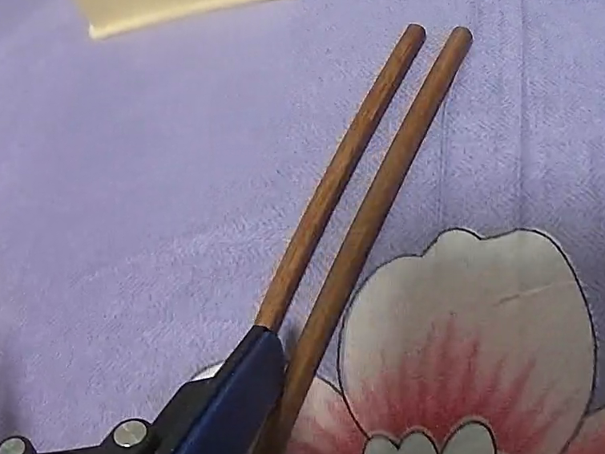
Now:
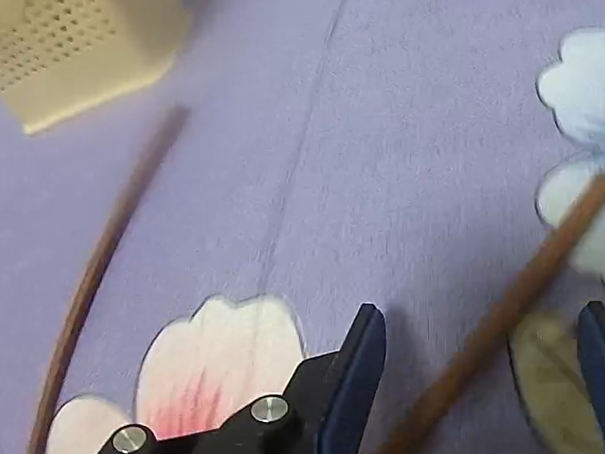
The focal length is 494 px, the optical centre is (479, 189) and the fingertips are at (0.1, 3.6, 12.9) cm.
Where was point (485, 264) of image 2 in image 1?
out of view
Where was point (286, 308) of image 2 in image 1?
[551, 244]
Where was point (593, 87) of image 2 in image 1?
out of view
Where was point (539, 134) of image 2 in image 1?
out of view
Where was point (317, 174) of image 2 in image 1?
[553, 112]
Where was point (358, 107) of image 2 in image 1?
[575, 53]
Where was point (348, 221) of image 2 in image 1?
[598, 161]
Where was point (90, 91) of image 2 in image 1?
out of view
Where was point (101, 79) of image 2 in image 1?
out of view
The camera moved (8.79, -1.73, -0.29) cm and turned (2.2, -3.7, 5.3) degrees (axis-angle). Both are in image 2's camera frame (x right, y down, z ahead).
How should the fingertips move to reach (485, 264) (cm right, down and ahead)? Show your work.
Match in image 1: out of view, so can't triangulate
Estimated depth ≈ 14.0 cm
Right of the camera = (x - centre x) * depth / focal length = (485 - 479) * 14.0 / 494 = 0.2 cm
Down from the camera = (y - centre y) * depth / focal length = (264 - 189) * 14.0 / 494 = 2.1 cm
From the fingertips = (right, down, depth) - fingertips = (0.2, 2.1, 14.0) - (0.1, 3.6, 12.9) = (0.1, -1.5, 1.1) cm
If I closed now, would that point be between the fingertips? maybe
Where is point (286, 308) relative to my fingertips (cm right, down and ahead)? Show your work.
Match in image 1: (551, 244)
Lens distortion: large, but it mostly cancels out here
With the camera's turn undone = (551, 244) rotated by (-2.2, 3.7, -5.3) degrees = (590, 256)
Shift in x = 590 - 286 = 304 px
Pixels from centre = 590 - 479 = 111 px
Depth = (focal length * move right - pixels from centre * move ahead) / shift = (494 * 8.79 - 111 * (-0.29)) / 304 = (4342.26 - (-32.19)) / 304 = 4374.45 / 304 = 14.4 cm
Right of the camera ≈ -6.1 cm
Down from the camera ≈ 3.7 cm
From the fingertips = (right, down, depth) - fingertips = (-6.1, 3.7, 14.4) - (0.1, 3.6, 12.9) = (-6.2, 0.1, 1.5) cm
If I closed now, would that point be between the fingertips? no
